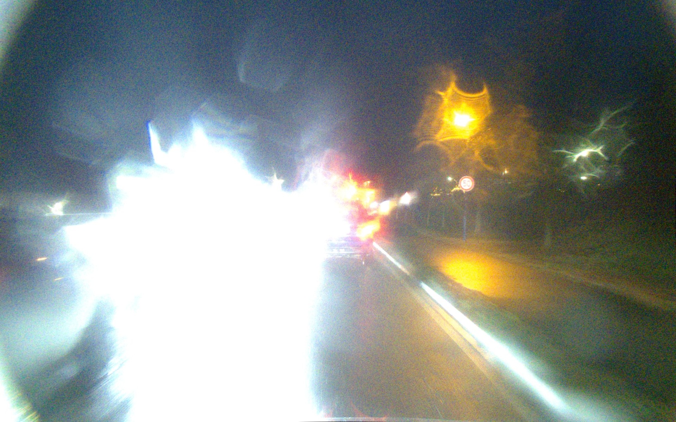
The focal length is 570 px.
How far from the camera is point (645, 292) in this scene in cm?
979

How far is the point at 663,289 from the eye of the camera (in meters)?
10.6

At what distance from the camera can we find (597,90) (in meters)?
22.0

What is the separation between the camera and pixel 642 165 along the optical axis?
24.0m

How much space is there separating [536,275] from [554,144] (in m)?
12.4

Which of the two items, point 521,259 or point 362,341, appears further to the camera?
point 521,259

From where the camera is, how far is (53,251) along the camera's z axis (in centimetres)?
466

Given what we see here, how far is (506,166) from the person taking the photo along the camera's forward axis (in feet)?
75.4

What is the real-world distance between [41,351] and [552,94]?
20.3 m

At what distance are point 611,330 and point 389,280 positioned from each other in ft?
18.8

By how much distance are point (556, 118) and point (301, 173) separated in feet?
38.9

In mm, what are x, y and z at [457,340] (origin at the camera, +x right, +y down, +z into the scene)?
(1350, 1492, 6708)

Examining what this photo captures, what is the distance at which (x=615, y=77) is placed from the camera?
2103 centimetres

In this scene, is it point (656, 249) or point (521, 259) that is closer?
point (521, 259)

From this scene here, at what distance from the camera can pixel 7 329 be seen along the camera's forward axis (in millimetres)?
3673

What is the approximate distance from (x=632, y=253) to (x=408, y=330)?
41.3 ft

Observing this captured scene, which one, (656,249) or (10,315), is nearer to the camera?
(10,315)

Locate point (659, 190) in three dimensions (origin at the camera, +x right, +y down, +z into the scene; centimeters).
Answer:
(1207, -63, 2172)

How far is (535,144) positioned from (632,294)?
41.1 ft

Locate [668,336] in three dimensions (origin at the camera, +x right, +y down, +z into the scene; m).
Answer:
(3.69, 1.40, 6.46)

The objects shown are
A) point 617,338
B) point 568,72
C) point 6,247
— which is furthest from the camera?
point 568,72

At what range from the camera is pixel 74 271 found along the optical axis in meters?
4.80

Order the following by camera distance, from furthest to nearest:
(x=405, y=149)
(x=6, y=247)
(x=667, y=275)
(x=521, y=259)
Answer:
1. (x=405, y=149)
2. (x=521, y=259)
3. (x=667, y=275)
4. (x=6, y=247)
